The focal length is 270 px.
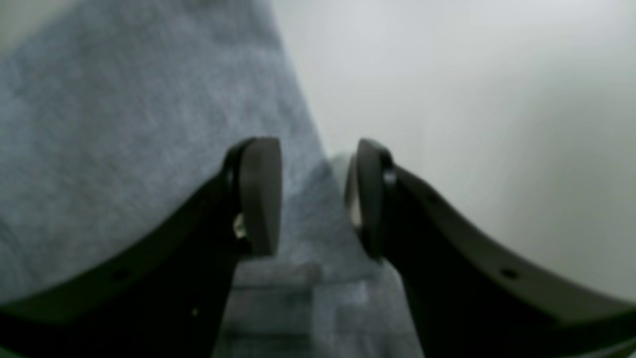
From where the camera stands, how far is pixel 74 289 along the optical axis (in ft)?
0.162

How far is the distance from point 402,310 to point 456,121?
0.286 feet

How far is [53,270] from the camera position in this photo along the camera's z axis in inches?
5.04

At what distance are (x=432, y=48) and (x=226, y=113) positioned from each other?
9.3 cm

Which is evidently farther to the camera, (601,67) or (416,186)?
(601,67)

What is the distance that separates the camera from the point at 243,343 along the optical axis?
130 mm

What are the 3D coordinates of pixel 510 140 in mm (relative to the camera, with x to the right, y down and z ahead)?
(82, -17, 116)

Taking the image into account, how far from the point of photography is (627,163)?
0.378ft

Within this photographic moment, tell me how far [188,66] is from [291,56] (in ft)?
0.148

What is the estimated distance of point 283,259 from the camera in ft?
0.413

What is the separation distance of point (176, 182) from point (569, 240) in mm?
178

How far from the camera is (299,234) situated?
0.126m

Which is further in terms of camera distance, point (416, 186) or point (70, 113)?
point (70, 113)

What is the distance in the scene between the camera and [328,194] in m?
0.124

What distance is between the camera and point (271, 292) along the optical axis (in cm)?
12.8

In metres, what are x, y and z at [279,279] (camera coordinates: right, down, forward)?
(-0.018, 0.046, 0.127)

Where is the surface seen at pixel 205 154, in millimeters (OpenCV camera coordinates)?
(-51, -11, 123)

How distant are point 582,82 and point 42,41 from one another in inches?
9.12

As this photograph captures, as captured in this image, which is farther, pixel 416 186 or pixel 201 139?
pixel 201 139

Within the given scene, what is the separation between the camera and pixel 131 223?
0.126 m

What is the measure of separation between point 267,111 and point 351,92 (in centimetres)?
3.8
